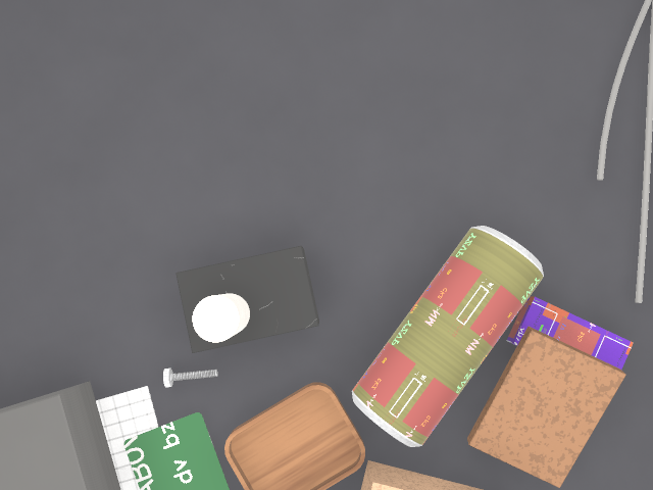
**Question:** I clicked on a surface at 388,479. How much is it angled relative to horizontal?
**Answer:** 90°

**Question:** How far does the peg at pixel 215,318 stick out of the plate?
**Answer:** 5cm

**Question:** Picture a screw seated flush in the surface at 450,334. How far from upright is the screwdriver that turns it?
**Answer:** 8°

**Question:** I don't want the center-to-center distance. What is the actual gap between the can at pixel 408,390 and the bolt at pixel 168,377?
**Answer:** 9cm

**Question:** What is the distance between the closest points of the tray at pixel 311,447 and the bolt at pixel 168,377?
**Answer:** 3cm

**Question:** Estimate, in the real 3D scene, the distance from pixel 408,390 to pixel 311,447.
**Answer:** 9cm

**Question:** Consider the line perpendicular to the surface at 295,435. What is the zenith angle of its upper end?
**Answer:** 0°

